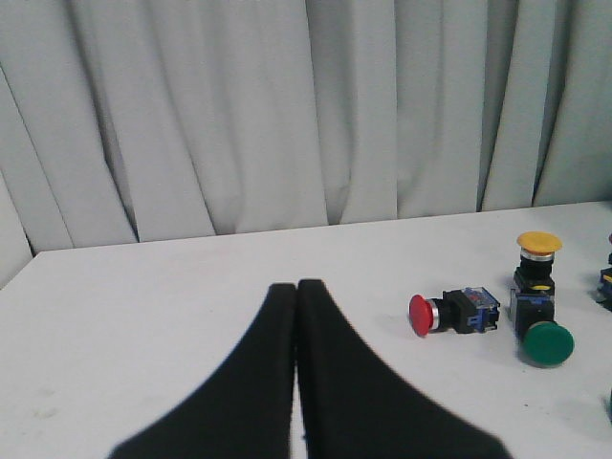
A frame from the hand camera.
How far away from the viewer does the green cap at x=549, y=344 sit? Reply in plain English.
The green cap at x=549, y=344 has a depth from the camera of 38.3 cm.
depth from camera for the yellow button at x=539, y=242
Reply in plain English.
The estimated depth of the yellow button at x=539, y=242 from the camera is 44.0 cm.
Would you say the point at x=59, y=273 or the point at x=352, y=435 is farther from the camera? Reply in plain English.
For the point at x=59, y=273 versus the point at x=352, y=435, the deeper object is the point at x=59, y=273.
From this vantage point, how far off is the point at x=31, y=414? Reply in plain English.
Measured from the camera, the point at x=31, y=414 is 38.3 cm away.
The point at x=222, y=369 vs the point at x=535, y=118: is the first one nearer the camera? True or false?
True
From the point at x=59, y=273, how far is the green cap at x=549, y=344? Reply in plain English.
The vector from the point at x=59, y=273 to the green cap at x=549, y=344 has a length of 55.9 cm.
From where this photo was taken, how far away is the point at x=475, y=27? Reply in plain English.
The distance between the lens and the point at x=475, y=27 is 56.5 cm.
